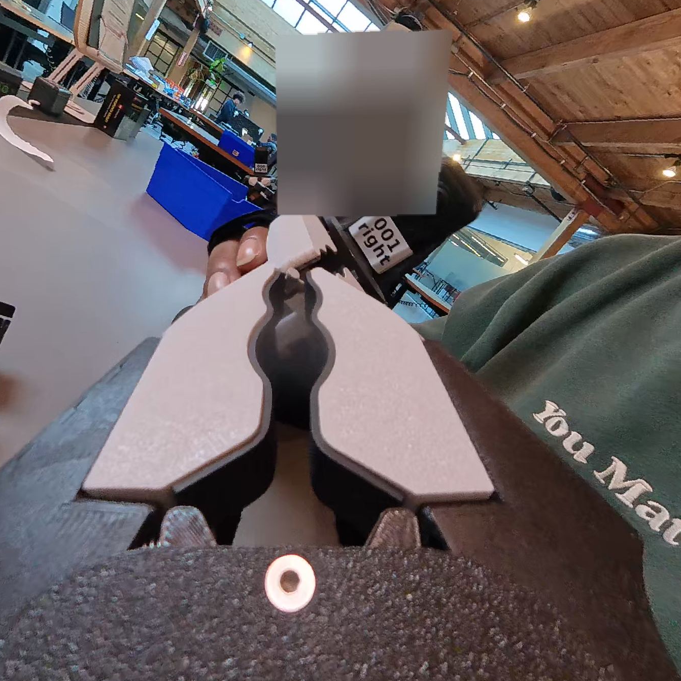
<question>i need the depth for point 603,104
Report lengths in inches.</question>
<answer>It's 171.9 inches away.</answer>
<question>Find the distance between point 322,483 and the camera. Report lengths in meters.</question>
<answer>I'd say 0.076 meters.</answer>
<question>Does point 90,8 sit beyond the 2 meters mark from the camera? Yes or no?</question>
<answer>no</answer>
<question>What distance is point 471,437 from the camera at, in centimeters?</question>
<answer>It's roughly 7.7 centimeters from the lens.</answer>
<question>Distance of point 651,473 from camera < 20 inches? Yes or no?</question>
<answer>yes</answer>
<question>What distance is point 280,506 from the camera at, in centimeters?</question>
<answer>26.6 centimeters from the camera.</answer>
